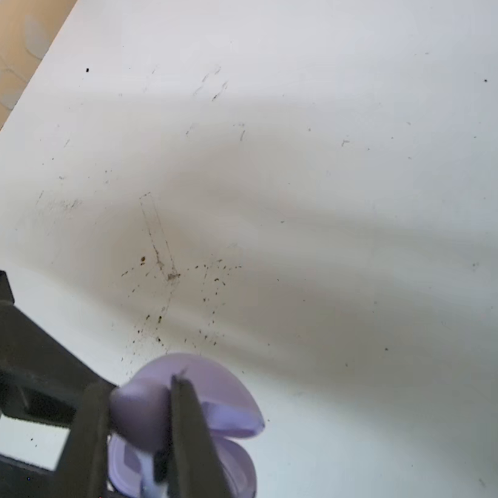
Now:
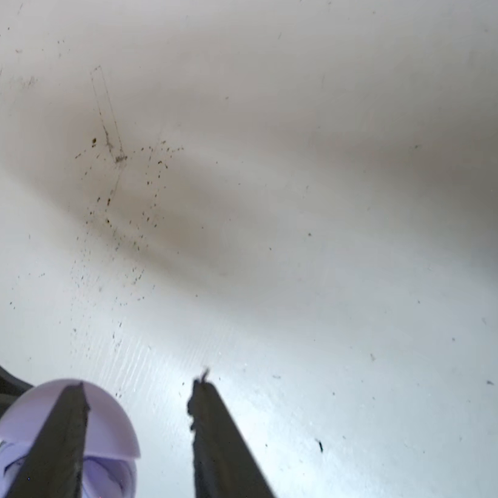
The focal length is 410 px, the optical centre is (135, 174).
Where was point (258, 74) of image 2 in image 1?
[311, 203]
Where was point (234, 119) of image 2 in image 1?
[292, 240]
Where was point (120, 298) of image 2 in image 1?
hidden
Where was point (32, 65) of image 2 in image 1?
[76, 190]
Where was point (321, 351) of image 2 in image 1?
[422, 478]
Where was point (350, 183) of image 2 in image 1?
[418, 298]
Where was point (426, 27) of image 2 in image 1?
[457, 170]
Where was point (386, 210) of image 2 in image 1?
[459, 324]
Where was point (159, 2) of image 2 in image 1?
[208, 143]
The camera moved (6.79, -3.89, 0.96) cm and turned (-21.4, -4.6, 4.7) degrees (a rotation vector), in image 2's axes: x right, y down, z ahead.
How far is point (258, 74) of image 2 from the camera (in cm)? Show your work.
Match in image 1: (311, 203)
Lens distortion: small, but non-square pixels can throw off triangulation
Depth by eye ≈ 25.9 cm
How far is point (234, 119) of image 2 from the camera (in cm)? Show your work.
Match in image 1: (292, 240)
Lens distortion: small
Corrected for the turn = (292, 240) rotated by (21.4, 4.6, -4.7) degrees = (333, 69)
Shift in x = 333 − 234 = 99 px
Pixels from centre = 333 − 135 = 198 px
Depth = (focal length × move right − pixels from centre × move ahead) / shift = (410 × 6.79 − 198 × 0.96) / 99 = (2783.9 − 190.08) / 99 = 2593.82 / 99 = 26.2 cm
